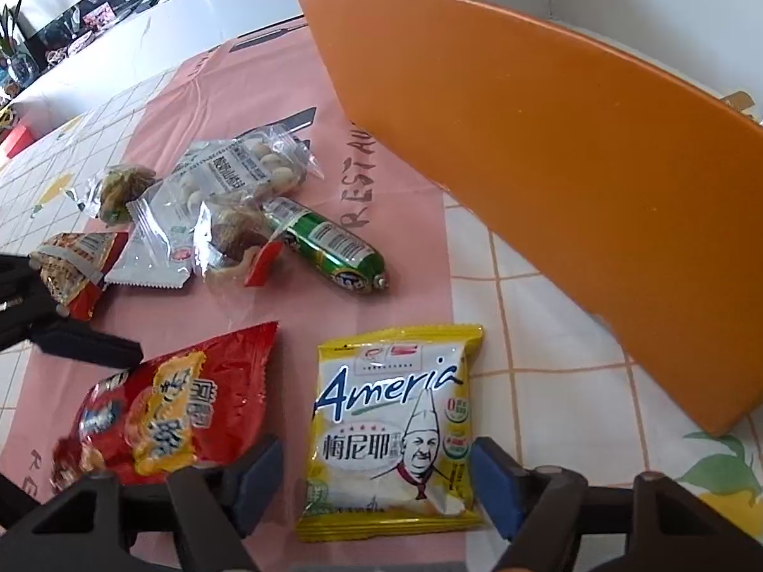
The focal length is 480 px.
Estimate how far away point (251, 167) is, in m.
0.264
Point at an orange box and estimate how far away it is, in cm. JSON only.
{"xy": [551, 63], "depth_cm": 10.9}
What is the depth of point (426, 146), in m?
0.222
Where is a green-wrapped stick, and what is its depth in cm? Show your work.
Pixel: (341, 256)
Opposite edges: (313, 264), (338, 225)
Size in the image = sqrt((338 - 313)**2 + (264 - 225)**2) = 46 px
Real size ~ 2.1 cm
Distance = focal length * real size / size in the image = 480 * 2.1 / 46 = 21.9 cm
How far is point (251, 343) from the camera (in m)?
0.199
